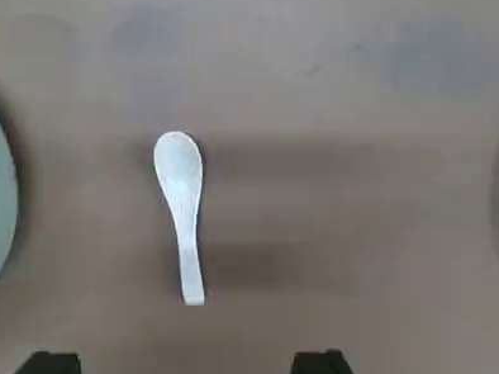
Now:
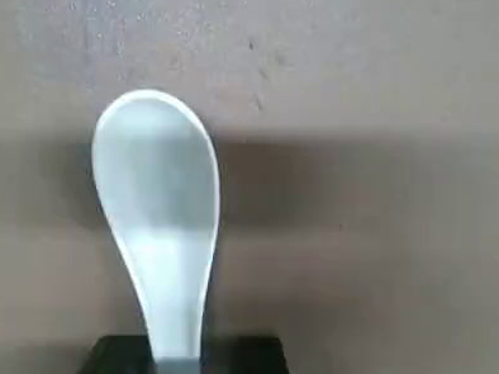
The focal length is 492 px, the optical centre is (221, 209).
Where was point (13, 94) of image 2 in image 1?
[121, 130]
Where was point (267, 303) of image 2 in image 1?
[224, 213]
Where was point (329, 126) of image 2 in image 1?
[246, 141]
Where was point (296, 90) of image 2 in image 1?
[232, 127]
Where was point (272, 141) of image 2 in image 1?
[224, 147]
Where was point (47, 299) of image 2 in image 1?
[133, 213]
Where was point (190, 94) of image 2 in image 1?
[191, 129]
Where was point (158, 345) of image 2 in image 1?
[180, 230]
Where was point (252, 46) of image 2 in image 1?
[214, 110]
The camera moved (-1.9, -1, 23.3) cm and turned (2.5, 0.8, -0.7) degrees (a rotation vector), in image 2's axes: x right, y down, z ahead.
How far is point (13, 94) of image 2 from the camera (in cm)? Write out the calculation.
Same point in image 1: (121, 130)
Lens distortion: small
With the camera's turn undone = (121, 130) rotated by (-2.5, -0.8, 0.7) degrees = (115, 150)
Shift in x = 115 - 13 = 102 px
Pixels from centre = 115 - 221 = -106 px
Depth = (focal length * move right - pixels from centre * move ahead) / shift = (492 * (-1.9) - (-106) * 23.3) / 102 = (-934.8 - (-2469.8)) / 102 = 1535 / 102 = 15.0 cm
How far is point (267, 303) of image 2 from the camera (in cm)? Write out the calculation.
Same point in image 1: (224, 213)
Lens distortion: small
With the camera's turn undone = (224, 213) rotated by (-2.5, -0.8, 0.7) degrees = (217, 234)
Shift in y = 234 - 303 = -69 px
Pixels from centre = 234 - 209 = 25 px
Depth = (focal length * move down - pixels from centre * move ahead) / shift = (492 * (-1) - 25 * 23.3) / (-69) = (-492 - 582.5) / (-69) = -1074.5 / (-69) = 15.6 cm
